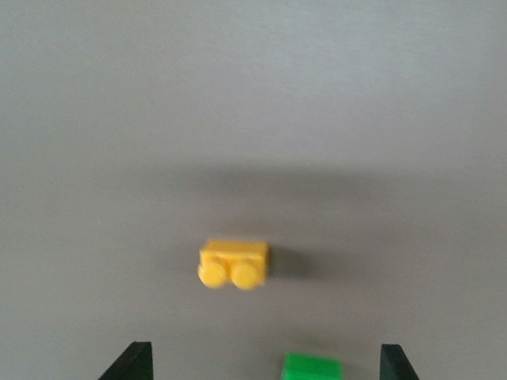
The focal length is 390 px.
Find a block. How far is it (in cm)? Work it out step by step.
Pixel: (237, 261)
Edges: (200, 263), (267, 266)
Size in the image = √((267 − 200)² + (266 − 263)²) = 67 px
Physical size ≈ 6.4 cm
Distance from the camera = focal length × physical size / size in the image = 390 × 6.4 / 67 = 37.3 cm
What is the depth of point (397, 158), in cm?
38.4
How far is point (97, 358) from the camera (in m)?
0.46
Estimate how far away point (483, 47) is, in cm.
35.5
